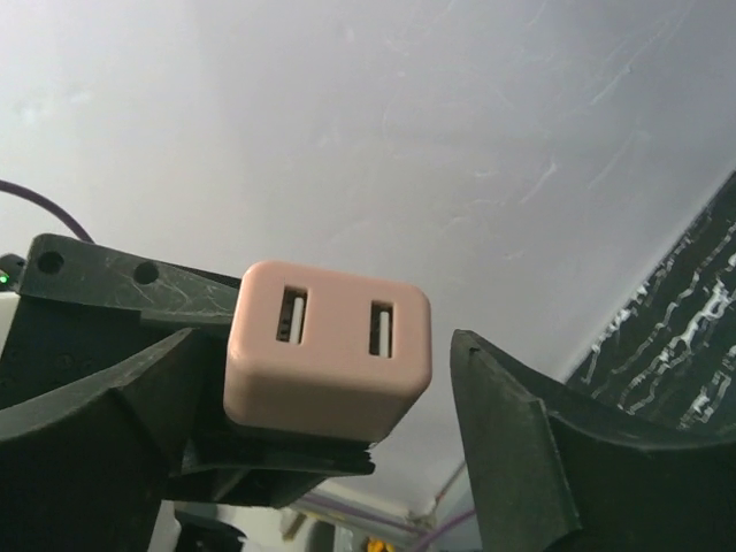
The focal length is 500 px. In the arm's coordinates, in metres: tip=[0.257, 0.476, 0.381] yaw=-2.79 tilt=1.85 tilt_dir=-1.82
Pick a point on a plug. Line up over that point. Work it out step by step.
Plug: pixel (327, 367)
Going straight down, the gripper lands at: (324, 340)
Error right in the image: about 0.013 m
Error up in the image: about -0.054 m
Image right, in the arm's axes = (cos(yaw), sin(yaw)) = (cos(-2.79), sin(-2.79)) = (-0.939, -0.344)
Image up, in the arm's axes = (-sin(yaw), cos(yaw)) = (0.344, -0.939)
Move = error right * image right + error up * image up = 0.013 * (-0.939, -0.344) + (-0.054) * (0.344, -0.939) = (-0.031, 0.046) m
Target = tip + move = (0.257, 0.476) + (-0.031, 0.046) = (0.226, 0.522) m
Distance to move = sqrt((-0.031)^2 + 0.046^2) = 0.055 m
Lined up before moving (within 0.02 m)? 0.055 >= 0.02, so no
